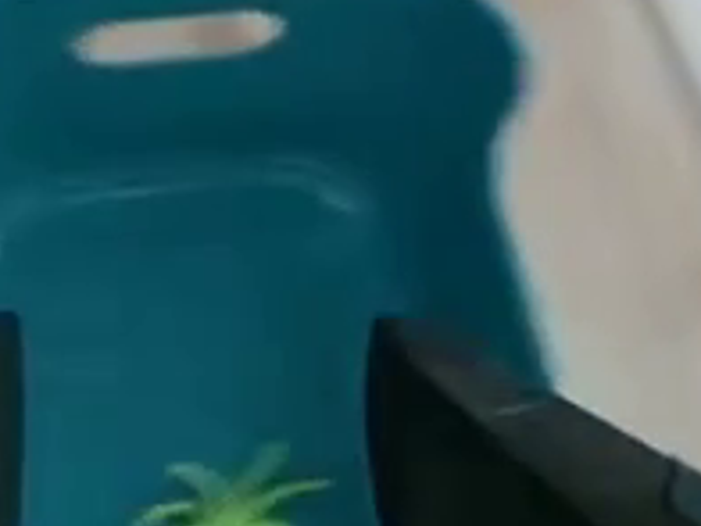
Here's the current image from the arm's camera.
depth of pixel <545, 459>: 8.1 cm
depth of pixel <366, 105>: 21.4 cm
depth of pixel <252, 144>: 22.3 cm
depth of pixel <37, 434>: 20.2 cm
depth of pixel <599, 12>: 27.0 cm
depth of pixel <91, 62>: 19.0 cm
